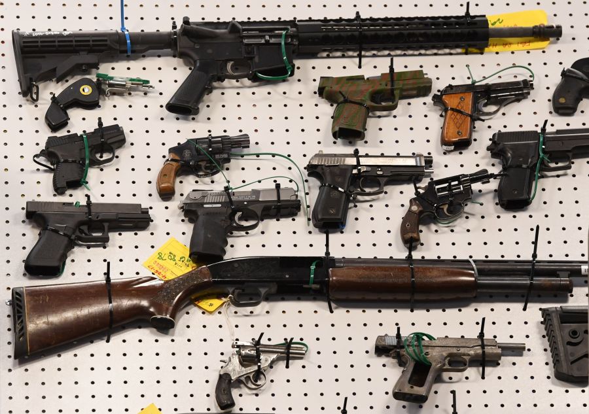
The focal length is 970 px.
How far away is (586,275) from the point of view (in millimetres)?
4848

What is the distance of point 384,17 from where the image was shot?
18.2ft

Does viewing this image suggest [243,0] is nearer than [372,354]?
No

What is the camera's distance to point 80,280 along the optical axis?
493 centimetres

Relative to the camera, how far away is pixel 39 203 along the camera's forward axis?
498 centimetres

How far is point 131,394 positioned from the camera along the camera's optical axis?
15.5 ft

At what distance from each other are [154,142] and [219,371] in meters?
1.34

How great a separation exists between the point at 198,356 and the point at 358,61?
193 centimetres

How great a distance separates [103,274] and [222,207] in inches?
27.7

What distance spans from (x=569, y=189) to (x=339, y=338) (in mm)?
1478

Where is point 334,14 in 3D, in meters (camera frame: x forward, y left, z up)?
(5.64, -0.23, 1.12)

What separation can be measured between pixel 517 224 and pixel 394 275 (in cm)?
77

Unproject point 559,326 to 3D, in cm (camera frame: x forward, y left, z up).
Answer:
(473, -130, -59)

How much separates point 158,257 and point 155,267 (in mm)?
60

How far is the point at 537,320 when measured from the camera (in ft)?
16.0

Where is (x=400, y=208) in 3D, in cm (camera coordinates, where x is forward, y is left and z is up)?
(512, -56, -1)

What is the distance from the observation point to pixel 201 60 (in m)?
5.39

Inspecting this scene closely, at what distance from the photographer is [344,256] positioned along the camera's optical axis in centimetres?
500

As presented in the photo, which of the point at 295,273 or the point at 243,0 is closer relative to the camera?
the point at 295,273

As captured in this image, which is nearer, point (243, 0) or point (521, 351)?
point (521, 351)

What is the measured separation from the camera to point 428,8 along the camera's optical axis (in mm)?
5660
